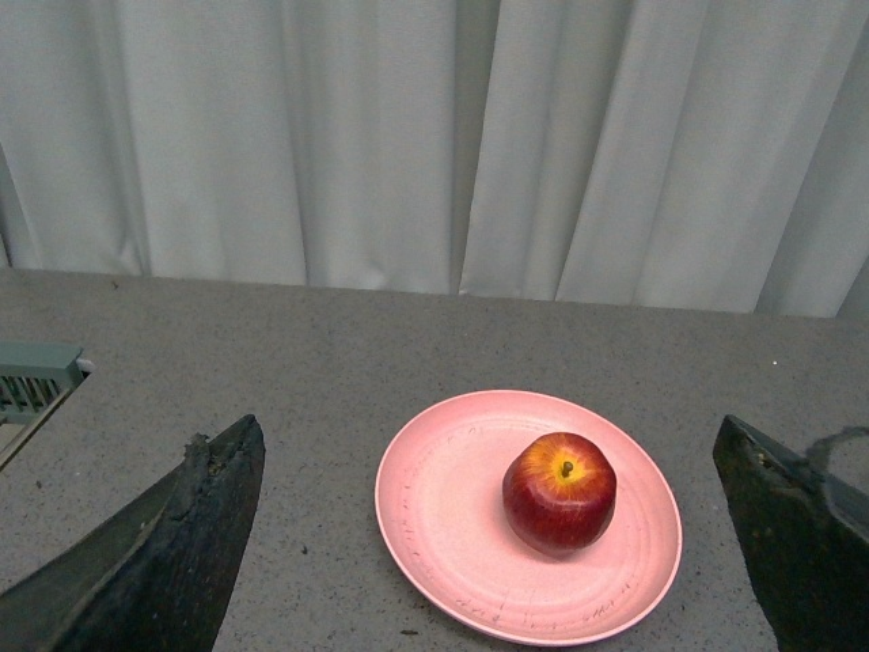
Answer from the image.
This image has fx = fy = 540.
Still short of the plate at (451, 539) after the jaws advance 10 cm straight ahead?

yes

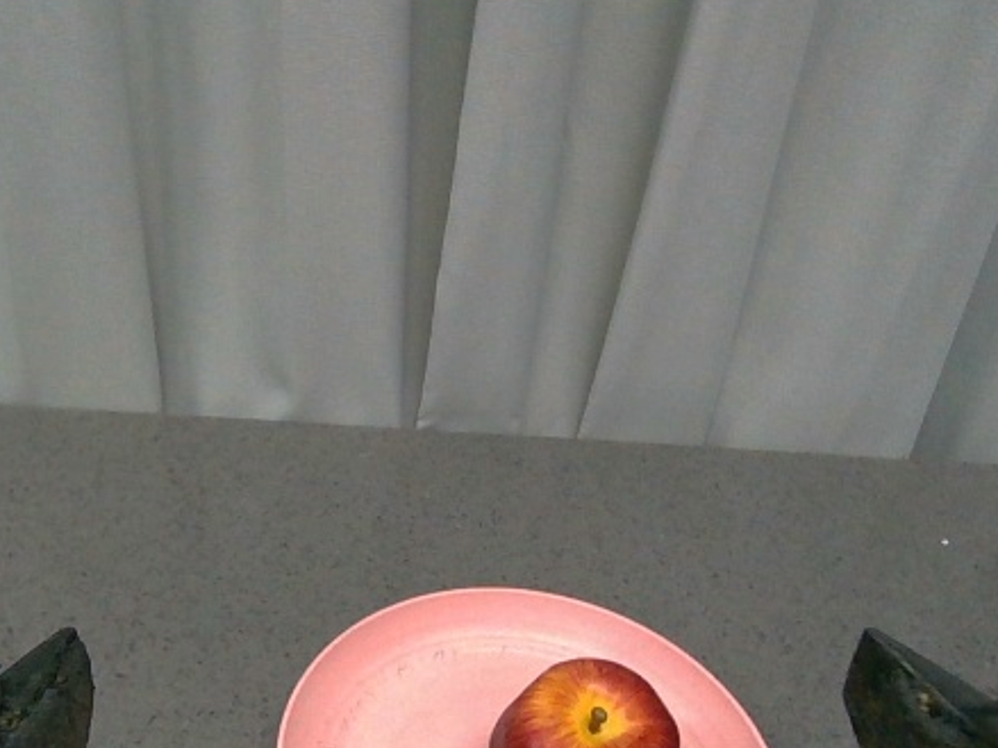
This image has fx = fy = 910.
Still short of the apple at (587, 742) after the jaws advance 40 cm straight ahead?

no

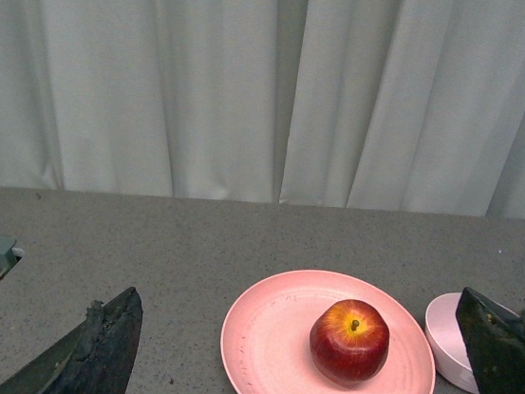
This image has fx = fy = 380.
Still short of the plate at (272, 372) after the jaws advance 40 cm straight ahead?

no

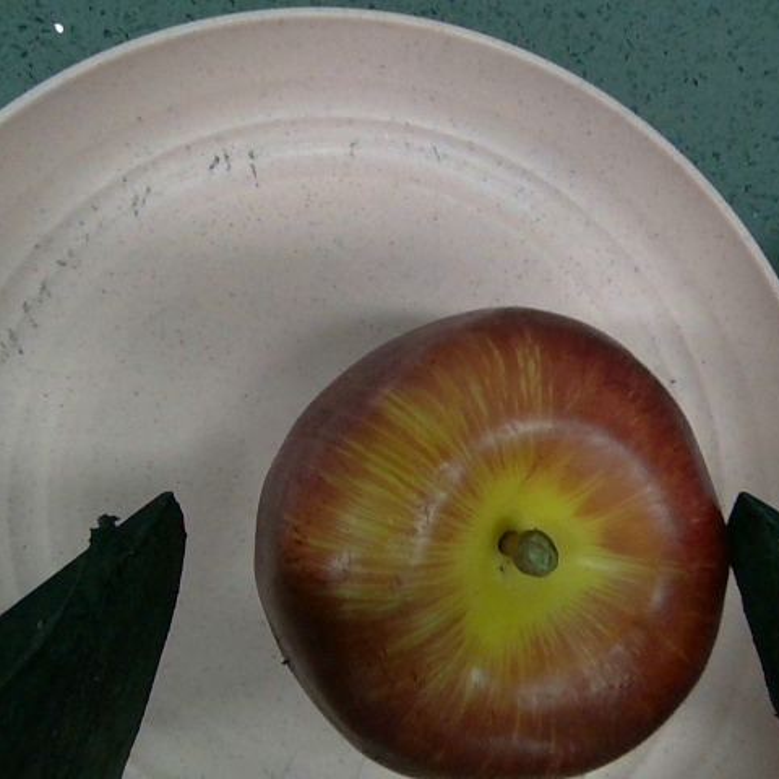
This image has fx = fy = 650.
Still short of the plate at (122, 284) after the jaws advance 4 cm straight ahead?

yes

